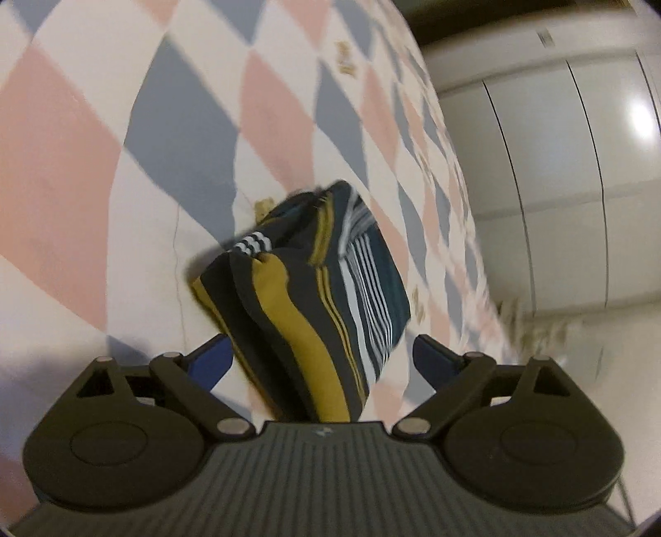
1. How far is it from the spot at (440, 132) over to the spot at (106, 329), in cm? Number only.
106.4
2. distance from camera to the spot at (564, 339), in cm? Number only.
163.5
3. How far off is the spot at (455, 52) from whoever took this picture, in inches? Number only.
59.7
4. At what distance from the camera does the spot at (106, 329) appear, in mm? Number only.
164
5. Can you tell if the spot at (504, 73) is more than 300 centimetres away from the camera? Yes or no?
no
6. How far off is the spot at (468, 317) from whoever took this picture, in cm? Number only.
90.9
